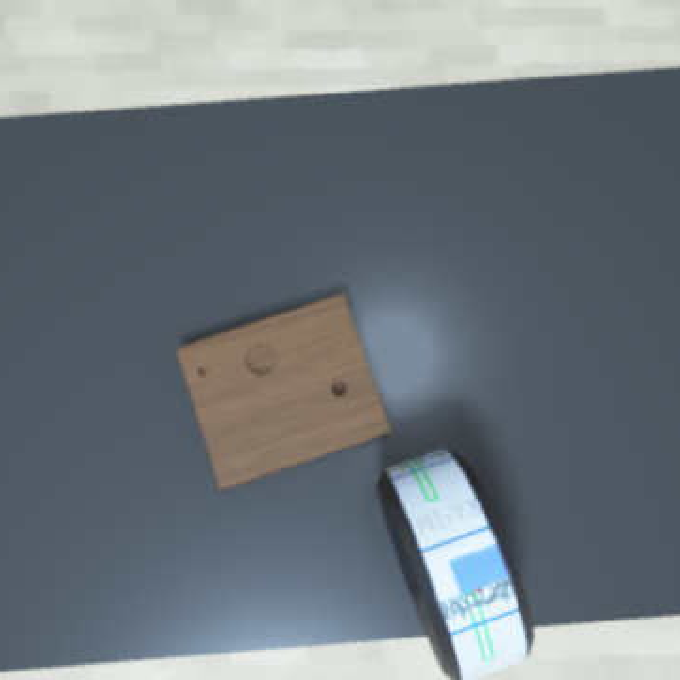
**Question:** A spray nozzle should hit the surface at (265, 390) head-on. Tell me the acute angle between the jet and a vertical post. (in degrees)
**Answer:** 0

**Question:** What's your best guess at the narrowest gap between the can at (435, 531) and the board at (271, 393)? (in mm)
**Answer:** 21

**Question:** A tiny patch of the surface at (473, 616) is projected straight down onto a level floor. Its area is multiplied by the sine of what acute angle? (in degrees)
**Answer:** 69

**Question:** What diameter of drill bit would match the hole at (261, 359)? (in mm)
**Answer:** 14

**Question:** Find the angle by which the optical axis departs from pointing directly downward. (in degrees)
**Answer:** 10

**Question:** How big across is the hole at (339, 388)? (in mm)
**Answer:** 7

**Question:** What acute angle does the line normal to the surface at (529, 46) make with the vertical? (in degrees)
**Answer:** 0

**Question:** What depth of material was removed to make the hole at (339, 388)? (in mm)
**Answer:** 7

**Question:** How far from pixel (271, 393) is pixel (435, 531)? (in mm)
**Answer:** 107

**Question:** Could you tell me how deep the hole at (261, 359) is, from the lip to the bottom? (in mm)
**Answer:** 3

